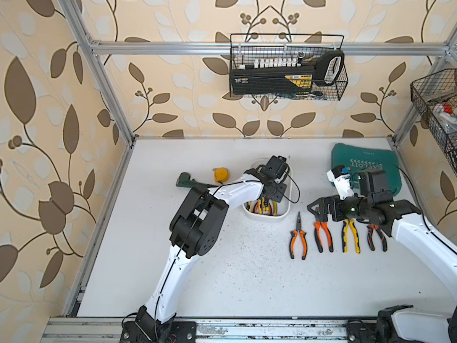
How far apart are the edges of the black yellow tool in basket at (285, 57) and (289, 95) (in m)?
0.112
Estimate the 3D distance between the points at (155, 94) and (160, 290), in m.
0.741
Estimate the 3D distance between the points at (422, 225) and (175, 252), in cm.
50.8
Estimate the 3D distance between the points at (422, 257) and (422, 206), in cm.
63.9
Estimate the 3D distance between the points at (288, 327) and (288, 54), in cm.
83.0
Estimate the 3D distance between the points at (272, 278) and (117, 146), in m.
0.822
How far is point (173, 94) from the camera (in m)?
1.092
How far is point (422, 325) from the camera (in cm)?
55.5
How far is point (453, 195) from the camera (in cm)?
94.8
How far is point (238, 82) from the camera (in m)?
0.852
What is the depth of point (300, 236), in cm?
93.0
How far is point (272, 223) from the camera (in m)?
0.976
